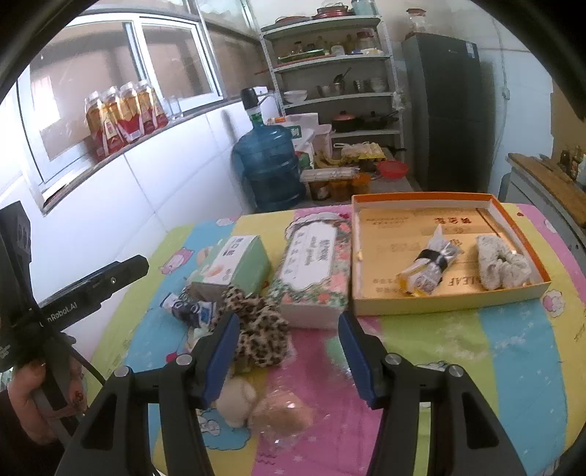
How long would a straight line from the surface at column 339, row 349 to the surface at column 447, row 361 be? Reply in plain English. The vector from the surface at column 339, row 349 to the surface at column 447, row 361 has a length of 12 cm.
Which is closest to the camera between the surface at column 447, row 361 and the surface at column 173, row 132? Reply in plain English. In this photo, of the surface at column 447, row 361 and the surface at column 173, row 132, the one closer to the camera is the surface at column 447, row 361.
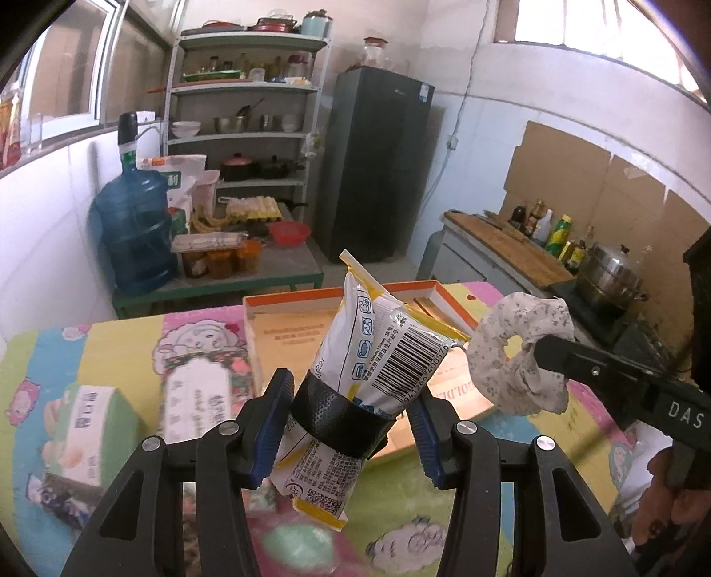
How long would a straight line from the surface at column 413, row 479 to the surface at column 336, row 215 be? Reply in plain English. The vector from the surface at column 413, row 479 to the surface at column 336, row 215 has a length of 183 cm.
Which is closest to the camera between the surface at column 336, row 215 and the surface at column 454, row 294? Reply in plain English. In this photo, of the surface at column 336, row 215 and the surface at column 454, row 294, the one closer to the camera is the surface at column 454, row 294.
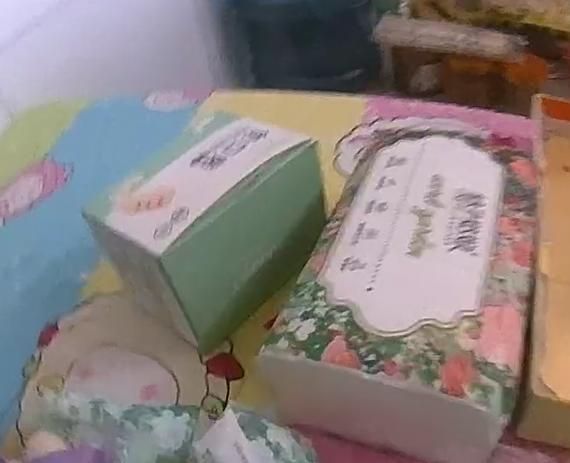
How long would a straight line from the surface at column 54, row 217 to the surface at column 346, row 448 be? Reply in plain English. The vector from the surface at column 54, row 217 to the surface at column 346, row 448 has a length of 26 cm.
Which is closest to the camera between the surface at column 54, row 217 and the surface at column 382, row 213? Reply in plain English. In this photo, of the surface at column 54, row 217 and the surface at column 382, row 213, the one closer to the camera is the surface at column 382, row 213.
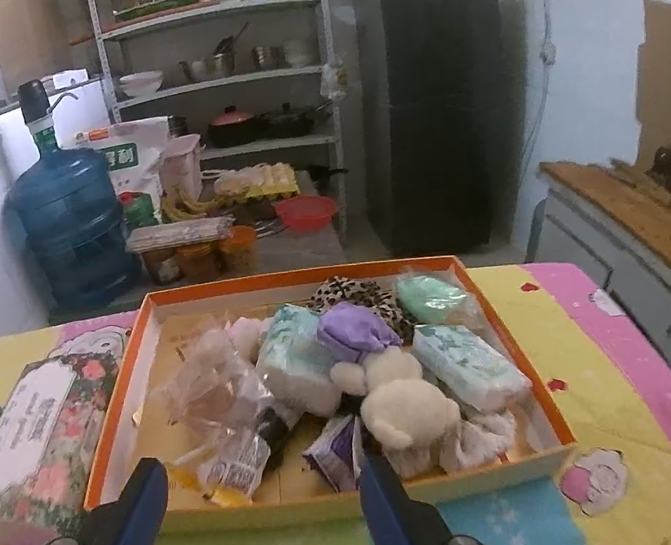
How long would a straight line from the surface at column 295, row 415 to the surface at column 228, row 130 be? Reply in plain English. The vector from the surface at column 295, row 415 to the surface at column 228, row 130 has a length of 185 cm.
Which is closest to the camera between the surface at column 297, row 233 and the surface at column 107, row 542? Reply in plain English. In this photo, of the surface at column 297, row 233 and the surface at column 107, row 542, the one closer to the camera is the surface at column 107, row 542.
